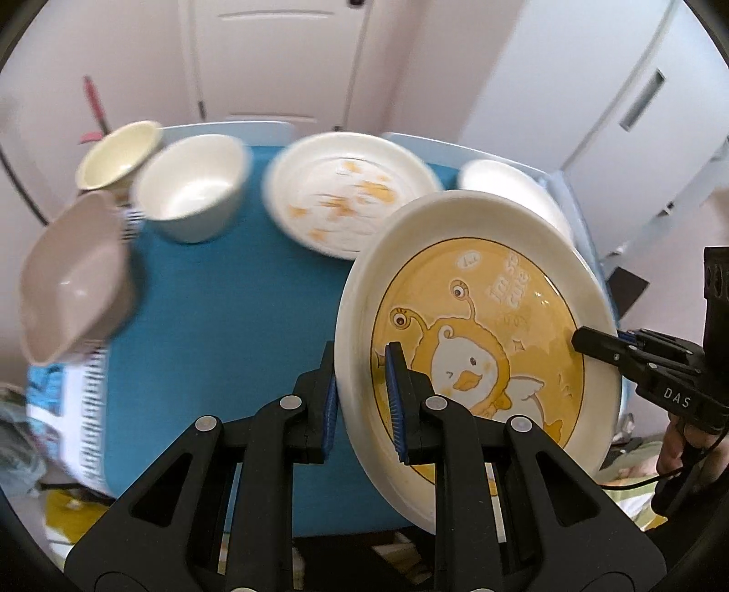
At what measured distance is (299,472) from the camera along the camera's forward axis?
0.516ft

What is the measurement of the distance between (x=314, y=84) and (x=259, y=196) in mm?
975

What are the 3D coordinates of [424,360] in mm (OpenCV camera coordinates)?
(30, 38, 131)

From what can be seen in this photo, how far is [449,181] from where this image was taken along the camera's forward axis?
0.31 m

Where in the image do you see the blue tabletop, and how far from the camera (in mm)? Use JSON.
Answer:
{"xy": [219, 328], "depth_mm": 192}

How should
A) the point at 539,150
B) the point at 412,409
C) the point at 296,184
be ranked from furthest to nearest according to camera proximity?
1. the point at 539,150
2. the point at 296,184
3. the point at 412,409

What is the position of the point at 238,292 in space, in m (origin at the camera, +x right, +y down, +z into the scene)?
(-0.099, 0.008, 0.206)

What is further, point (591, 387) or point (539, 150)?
point (539, 150)

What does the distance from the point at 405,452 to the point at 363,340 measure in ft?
0.19

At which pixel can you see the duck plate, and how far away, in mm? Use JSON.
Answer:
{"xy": [474, 346], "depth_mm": 141}

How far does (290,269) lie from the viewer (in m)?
0.22

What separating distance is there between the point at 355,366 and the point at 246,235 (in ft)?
0.58

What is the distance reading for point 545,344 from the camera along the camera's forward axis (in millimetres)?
150

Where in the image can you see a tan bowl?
(75, 278)

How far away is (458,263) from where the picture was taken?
0.498 ft

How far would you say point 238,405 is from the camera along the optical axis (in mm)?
172

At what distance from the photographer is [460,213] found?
14.6cm

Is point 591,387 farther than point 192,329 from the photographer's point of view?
No

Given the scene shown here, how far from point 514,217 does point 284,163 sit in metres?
0.22

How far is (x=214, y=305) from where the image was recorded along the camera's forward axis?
19.7 centimetres
